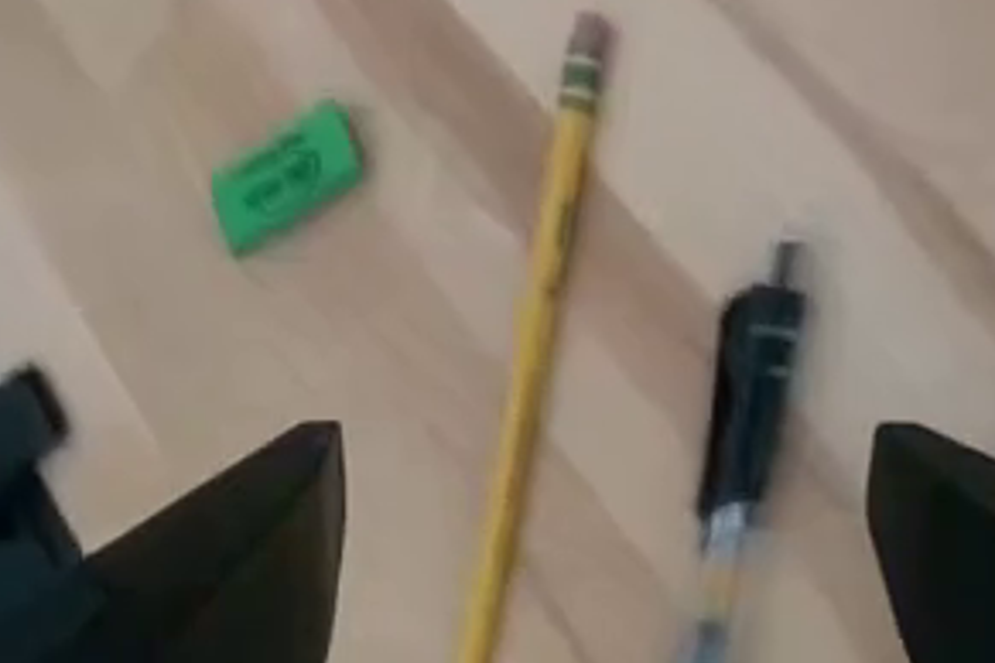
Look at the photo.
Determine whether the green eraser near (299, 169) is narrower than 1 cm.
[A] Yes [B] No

B

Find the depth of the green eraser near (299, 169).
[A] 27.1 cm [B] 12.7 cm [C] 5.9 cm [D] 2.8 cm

A

